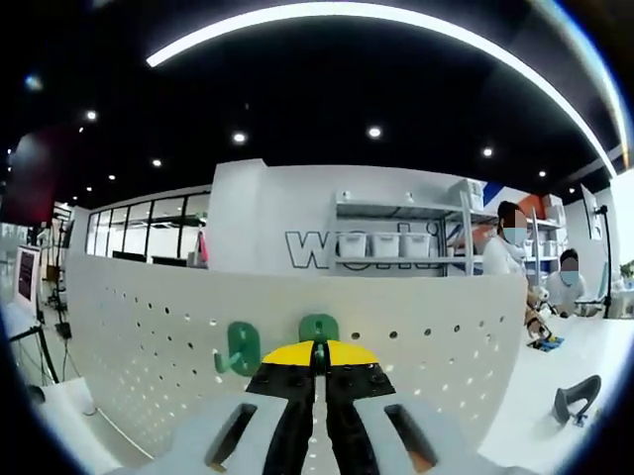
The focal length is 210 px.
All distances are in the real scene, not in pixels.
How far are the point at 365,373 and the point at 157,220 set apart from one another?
4744 mm

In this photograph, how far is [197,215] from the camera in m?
3.278

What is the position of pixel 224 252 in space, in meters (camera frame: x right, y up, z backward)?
(-1.198, -0.101, -2.424)

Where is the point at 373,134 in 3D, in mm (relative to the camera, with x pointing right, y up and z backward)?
(609, 1259, -2087)

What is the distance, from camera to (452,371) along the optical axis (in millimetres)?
117

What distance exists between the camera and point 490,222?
84.97 inches

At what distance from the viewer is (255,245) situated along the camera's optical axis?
8.172ft

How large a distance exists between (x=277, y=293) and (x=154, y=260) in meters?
4.344

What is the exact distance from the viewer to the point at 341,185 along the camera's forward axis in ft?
8.738

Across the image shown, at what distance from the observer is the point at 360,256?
2.022 metres

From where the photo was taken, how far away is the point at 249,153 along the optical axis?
267.3cm

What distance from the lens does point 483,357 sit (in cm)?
11.5

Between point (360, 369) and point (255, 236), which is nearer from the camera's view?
point (360, 369)

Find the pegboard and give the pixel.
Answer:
[149, 346]

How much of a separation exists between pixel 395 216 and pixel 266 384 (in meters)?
2.563

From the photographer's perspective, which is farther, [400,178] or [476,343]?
[400,178]

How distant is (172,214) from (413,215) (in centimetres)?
413.4
